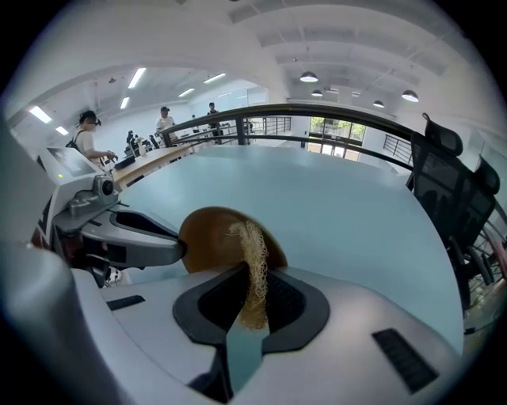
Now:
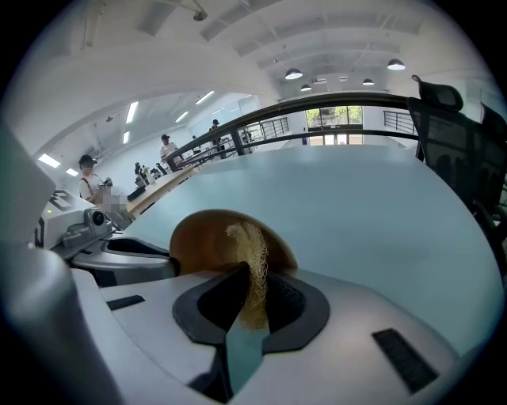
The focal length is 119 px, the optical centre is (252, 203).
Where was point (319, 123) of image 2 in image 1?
[321, 131]
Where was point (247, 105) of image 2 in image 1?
[255, 96]
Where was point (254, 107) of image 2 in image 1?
[262, 99]
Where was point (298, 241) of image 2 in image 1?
[290, 241]
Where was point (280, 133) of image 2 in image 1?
[281, 131]
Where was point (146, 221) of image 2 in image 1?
[134, 196]
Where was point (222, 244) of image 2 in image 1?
moved
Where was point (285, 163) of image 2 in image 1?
[285, 164]
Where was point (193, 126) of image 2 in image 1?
[195, 104]
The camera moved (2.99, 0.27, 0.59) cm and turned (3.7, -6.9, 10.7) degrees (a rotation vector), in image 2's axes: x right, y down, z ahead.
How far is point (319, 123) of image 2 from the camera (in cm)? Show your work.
Same point in image 1: (321, 131)
Lens distortion: too large to triangulate
Estimated depth ≈ 490.4 cm
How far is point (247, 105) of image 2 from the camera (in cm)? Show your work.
Same point in image 1: (255, 96)
Lens distortion: too large to triangulate
Estimated depth ≈ 443.4 cm
